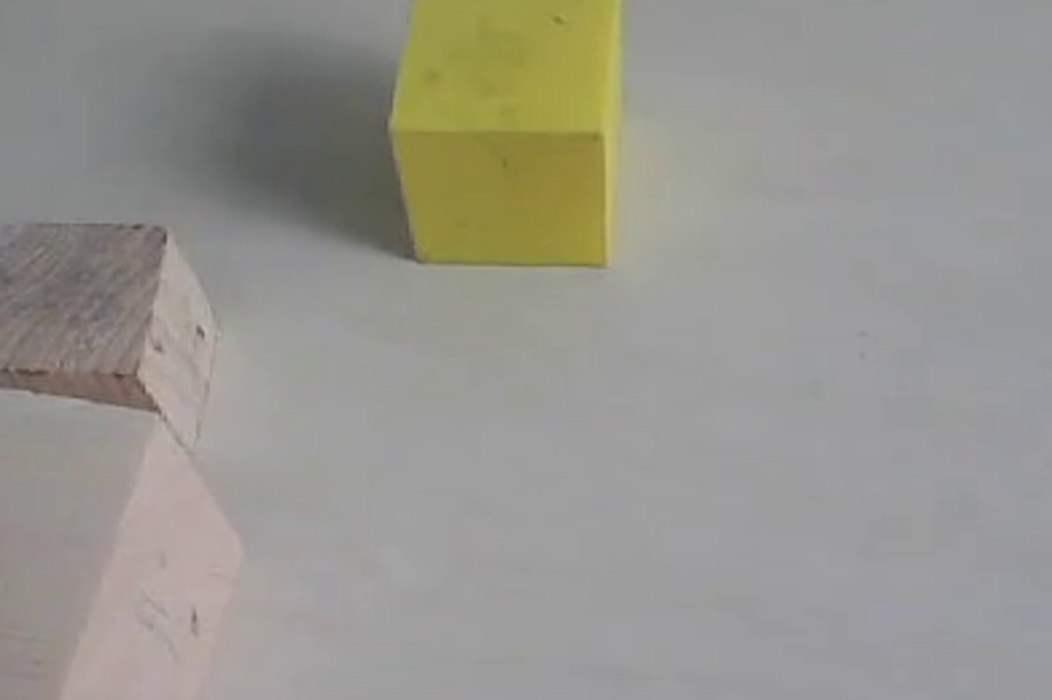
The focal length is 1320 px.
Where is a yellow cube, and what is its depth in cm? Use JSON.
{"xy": [504, 125], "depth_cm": 36.4}
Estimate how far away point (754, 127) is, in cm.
43.1
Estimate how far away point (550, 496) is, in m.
0.38
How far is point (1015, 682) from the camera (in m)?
0.34
